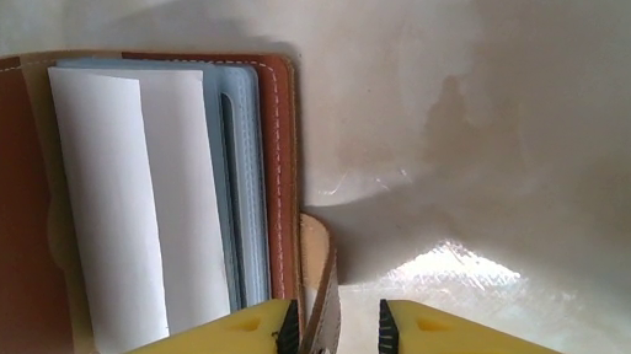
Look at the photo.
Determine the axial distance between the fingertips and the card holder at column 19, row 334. 0.015 metres
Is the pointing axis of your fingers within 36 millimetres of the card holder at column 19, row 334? no
